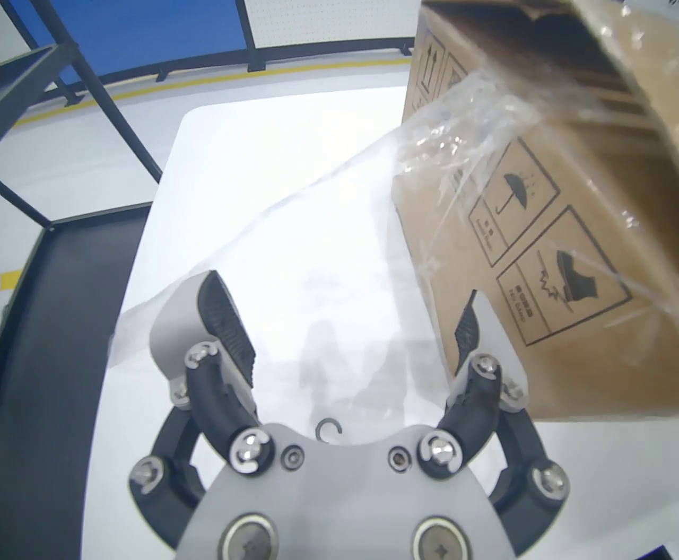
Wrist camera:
depth offset the point at <85, 101> relative to the point at <214, 207>: 51 inches
the point at <219, 190> depth (from camera): 12 inches
point-to-point distance the point at <219, 190>–the point at <94, 506>: 12 inches
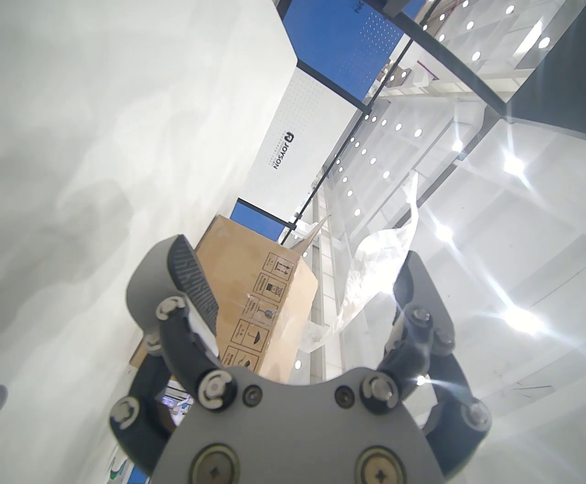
depth offset the point at <294, 97> relative to the point at <170, 310>: 76 inches
the point at <268, 311> depth (from camera): 12 inches
point-to-point distance the point at <170, 310>–the point at <272, 327>: 9 inches
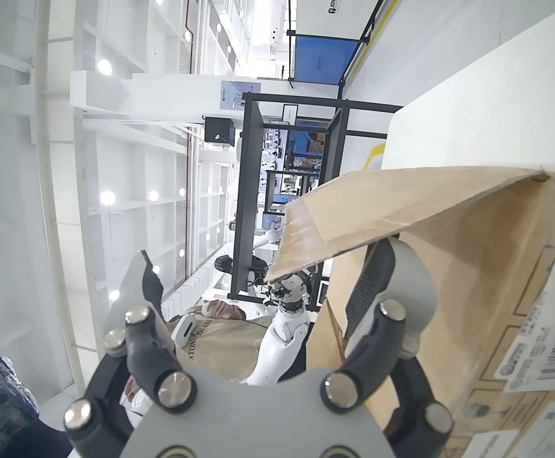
depth offset the point at <424, 66> relative to the point at <225, 388>: 54 inches
the point at <87, 303> depth (from camera): 126 inches
point-to-point distance the point at <470, 92>–the point at <87, 303>: 178 inches
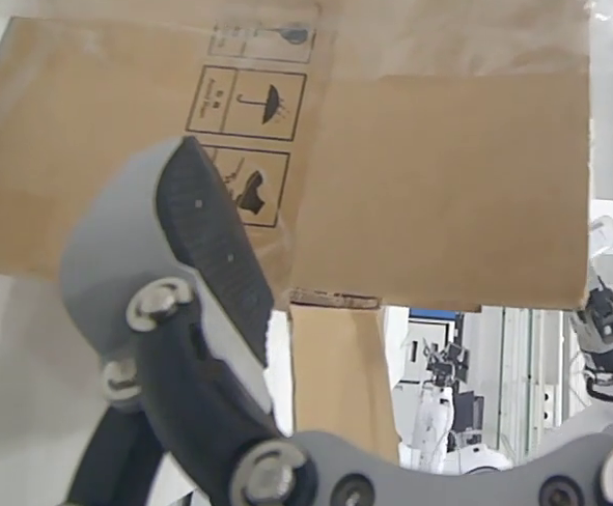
depth offset the point at <278, 195> relative to the point at <136, 331>: 5 inches
the point at <4, 137> depth (from camera): 10 inches
point-to-point distance the point at <2, 325>–the point at <278, 195>: 7 inches
